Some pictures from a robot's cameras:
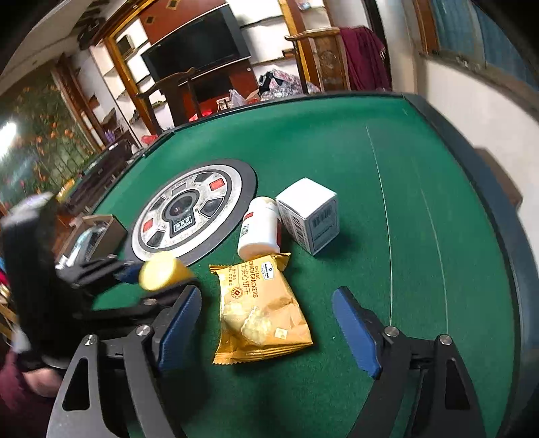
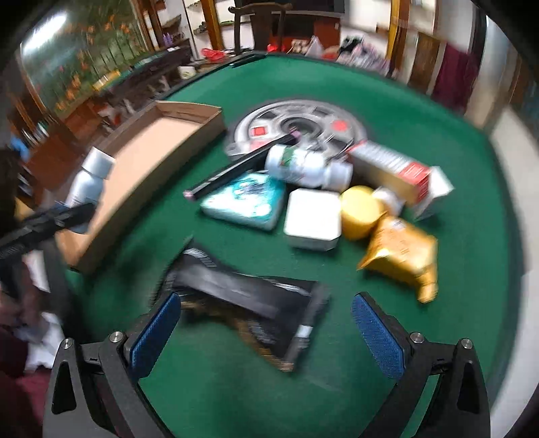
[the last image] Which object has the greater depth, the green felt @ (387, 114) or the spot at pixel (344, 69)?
the spot at pixel (344, 69)

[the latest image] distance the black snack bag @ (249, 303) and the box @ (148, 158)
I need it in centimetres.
28.0 centimetres

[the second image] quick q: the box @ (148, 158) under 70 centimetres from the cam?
yes

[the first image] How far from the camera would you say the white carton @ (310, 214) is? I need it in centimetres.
13.9 centimetres

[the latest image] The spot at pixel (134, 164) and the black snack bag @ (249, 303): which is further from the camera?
the spot at pixel (134, 164)

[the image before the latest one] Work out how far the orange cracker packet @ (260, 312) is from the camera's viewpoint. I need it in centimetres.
12.4 centimetres

